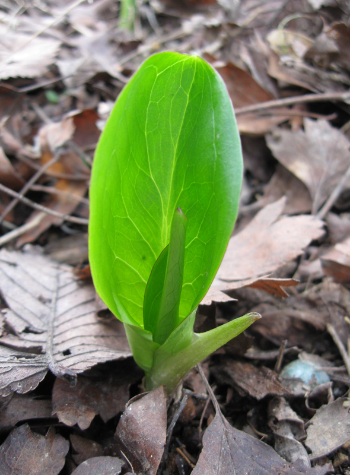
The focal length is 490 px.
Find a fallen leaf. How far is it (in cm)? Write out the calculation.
Position in the image: (268, 243)
Edges: (216, 278), (313, 217)
Size in pixels = sqrt((313 - 216)^2 + (278 - 217)^2) = 115 px
Real size ≈ 3.5 cm
Depth = focal length * real size / size in pixels = 490 * 3.5 / 115 = 14.9 cm
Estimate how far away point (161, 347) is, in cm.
10.9
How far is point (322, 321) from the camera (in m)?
0.138
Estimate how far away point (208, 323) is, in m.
0.131
